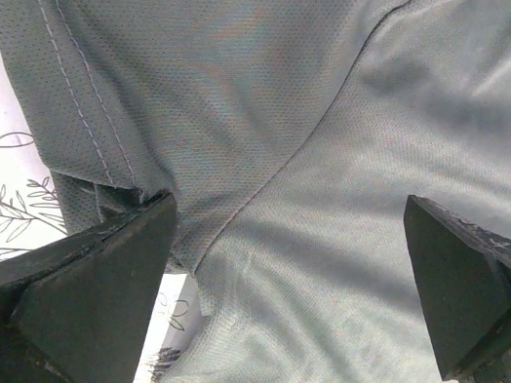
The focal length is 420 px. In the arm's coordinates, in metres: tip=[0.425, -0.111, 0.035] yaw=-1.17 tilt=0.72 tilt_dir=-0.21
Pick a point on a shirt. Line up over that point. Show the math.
Shirt: at (316, 61)
Going straight down, the gripper lands at: (264, 187)
Error right in the picture ~ 0.021 m
Error up in the picture ~ 0.049 m
Picture right, in the arm's axes = (cos(yaw), sin(yaw)) = (cos(-1.17), sin(-1.17)) = (0.390, -0.921)
Picture up, in the arm's axes = (-sin(yaw), cos(yaw)) = (0.921, 0.390)
Move = error right * picture right + error up * picture up = 0.021 * (0.390, -0.921) + 0.049 * (0.921, 0.390) = (0.053, 0.000) m
Target = tip + move = (0.425, -0.111) + (0.053, 0.000) = (0.478, -0.111) m
Distance to move = sqrt(0.053**2 + 0.000**2) = 0.053 m
Lined up before the move (within 0.02 m)? 0.053 >= 0.02, so no
